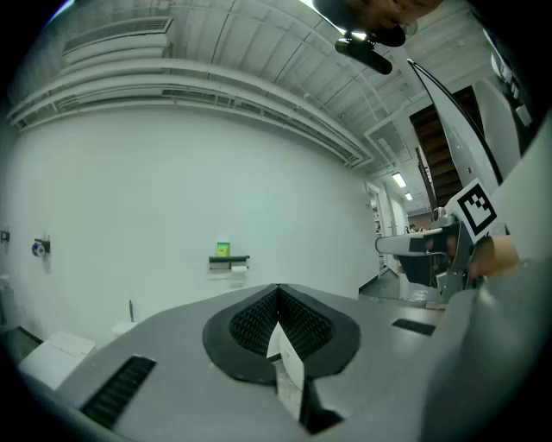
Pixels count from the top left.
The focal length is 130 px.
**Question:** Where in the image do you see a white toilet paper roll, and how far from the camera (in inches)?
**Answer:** (x=238, y=268), 35.7 inches

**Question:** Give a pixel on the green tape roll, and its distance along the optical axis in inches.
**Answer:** I can't spot any green tape roll.

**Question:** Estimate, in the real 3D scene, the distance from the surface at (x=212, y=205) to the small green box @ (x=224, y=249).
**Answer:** 15.1 inches.

